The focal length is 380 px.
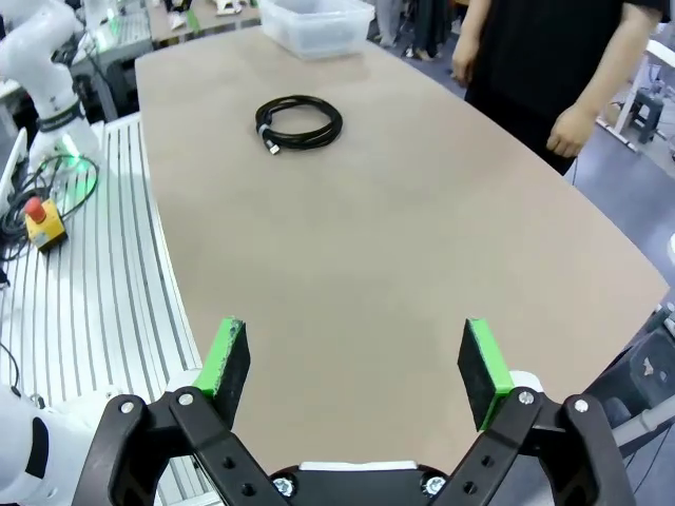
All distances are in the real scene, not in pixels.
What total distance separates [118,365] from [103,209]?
375 mm

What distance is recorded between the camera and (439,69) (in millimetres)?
3012

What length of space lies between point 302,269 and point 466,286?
18.6 cm

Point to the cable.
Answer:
[299,121]

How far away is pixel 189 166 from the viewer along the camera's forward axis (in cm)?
54.0

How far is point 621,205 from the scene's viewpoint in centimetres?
191.9

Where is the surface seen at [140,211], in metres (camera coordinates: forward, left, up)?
(0.683, 0.395, 0.102)

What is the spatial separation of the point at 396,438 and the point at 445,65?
3.51m

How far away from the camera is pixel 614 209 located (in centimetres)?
188.5

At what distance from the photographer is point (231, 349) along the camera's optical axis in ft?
0.38

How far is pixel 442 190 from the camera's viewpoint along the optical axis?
513 millimetres

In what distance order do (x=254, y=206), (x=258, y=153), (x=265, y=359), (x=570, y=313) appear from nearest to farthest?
1. (x=265, y=359)
2. (x=570, y=313)
3. (x=254, y=206)
4. (x=258, y=153)

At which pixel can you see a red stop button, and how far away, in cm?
(37,214), 56.7 cm

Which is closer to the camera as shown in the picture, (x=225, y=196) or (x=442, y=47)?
(x=225, y=196)

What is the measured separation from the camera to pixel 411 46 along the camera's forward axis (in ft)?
10.50

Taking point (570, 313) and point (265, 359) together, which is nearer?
point (265, 359)

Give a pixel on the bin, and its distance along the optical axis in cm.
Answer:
(315, 24), 71.2 cm

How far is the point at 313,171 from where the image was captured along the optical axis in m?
0.53

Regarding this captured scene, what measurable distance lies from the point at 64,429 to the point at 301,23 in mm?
822

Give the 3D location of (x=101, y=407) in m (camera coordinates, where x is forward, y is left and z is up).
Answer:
(0.429, 0.329, -0.201)
